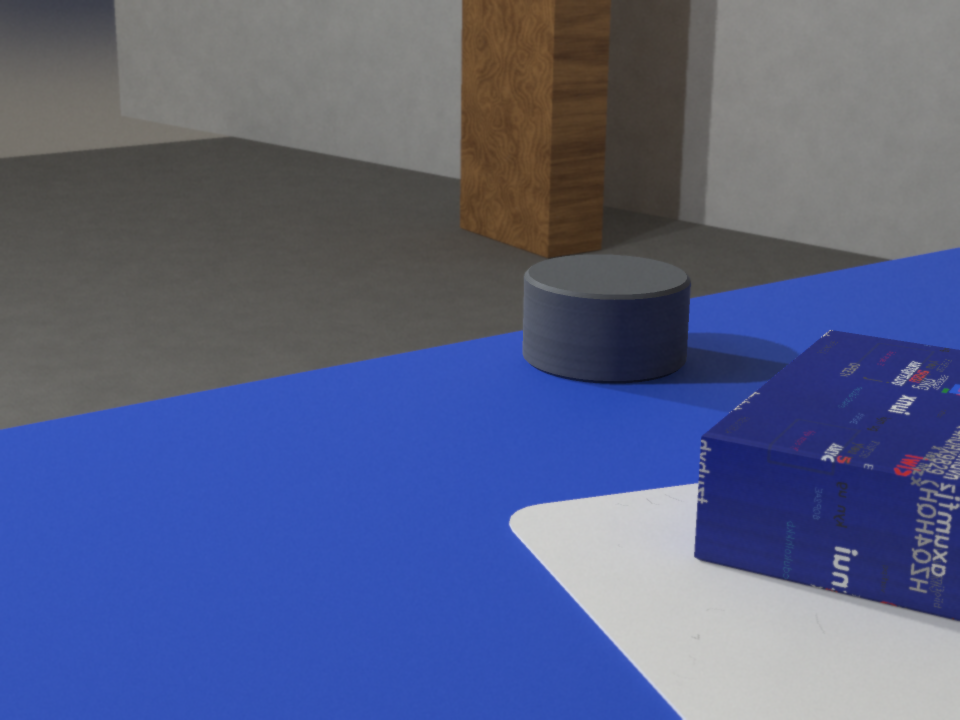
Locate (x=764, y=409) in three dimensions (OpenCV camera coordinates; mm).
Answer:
(58, 10, 311)

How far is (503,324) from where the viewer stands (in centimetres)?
300.5

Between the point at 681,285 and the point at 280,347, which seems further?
the point at 280,347

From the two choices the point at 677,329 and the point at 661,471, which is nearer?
the point at 661,471

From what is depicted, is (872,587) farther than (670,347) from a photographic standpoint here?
No

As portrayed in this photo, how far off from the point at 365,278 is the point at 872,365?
3.01 metres

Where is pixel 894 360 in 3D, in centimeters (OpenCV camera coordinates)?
(9.3, 0.0, 34.3)

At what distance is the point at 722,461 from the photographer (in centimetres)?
29.7

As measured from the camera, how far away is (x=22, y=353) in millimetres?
2790

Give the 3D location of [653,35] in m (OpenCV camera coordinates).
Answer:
(0.434, -0.812, 3.843)

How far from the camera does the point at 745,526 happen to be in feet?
0.98

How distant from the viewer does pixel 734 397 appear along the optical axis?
0.40m

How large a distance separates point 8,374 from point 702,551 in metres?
2.52

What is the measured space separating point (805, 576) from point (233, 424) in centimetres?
15.1

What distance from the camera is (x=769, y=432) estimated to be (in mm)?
298

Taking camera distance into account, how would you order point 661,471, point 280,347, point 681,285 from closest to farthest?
point 661,471 < point 681,285 < point 280,347

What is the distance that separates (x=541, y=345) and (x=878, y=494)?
148 mm

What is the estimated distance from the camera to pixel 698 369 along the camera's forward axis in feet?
1.39

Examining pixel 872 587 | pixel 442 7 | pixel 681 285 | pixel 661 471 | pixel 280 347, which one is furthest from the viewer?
pixel 442 7

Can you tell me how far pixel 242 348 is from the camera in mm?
2836

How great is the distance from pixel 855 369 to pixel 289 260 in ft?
10.43

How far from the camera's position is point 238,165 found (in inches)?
178.72

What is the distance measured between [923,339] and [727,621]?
0.20m
